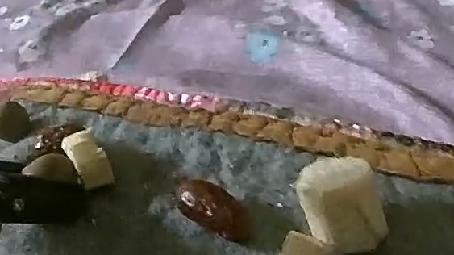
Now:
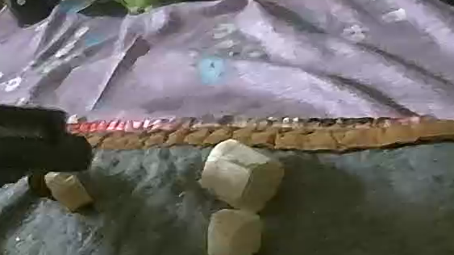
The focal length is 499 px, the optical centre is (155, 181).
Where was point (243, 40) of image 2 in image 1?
[296, 20]
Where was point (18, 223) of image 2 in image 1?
hidden
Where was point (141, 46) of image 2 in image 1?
[175, 4]
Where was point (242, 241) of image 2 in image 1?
out of view
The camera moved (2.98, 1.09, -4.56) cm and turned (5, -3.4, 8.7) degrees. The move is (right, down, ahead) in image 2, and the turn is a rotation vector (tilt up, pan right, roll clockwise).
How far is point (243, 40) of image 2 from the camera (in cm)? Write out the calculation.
Same point in image 1: (296, 20)
Lens distortion: too large to triangulate
Depth ≈ 34.7 cm
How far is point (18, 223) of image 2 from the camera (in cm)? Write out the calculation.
Same point in image 1: hidden, so can't triangulate
Depth ≈ 28.0 cm
